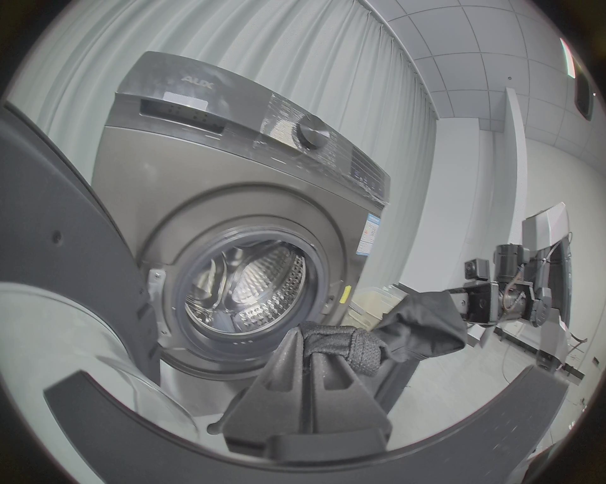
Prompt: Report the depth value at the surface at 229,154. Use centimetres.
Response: 19.4 cm.

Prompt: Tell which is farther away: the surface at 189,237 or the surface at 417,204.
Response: The surface at 417,204 sits farther back.

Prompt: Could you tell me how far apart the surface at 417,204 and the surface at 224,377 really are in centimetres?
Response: They're about 249.9 cm apart.

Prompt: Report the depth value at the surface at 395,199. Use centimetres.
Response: About 153.3 cm from the camera.

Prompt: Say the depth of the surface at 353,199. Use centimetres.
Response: Maybe 34.7 cm.

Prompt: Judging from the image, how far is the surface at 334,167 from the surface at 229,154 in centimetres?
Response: It's about 18.1 cm.

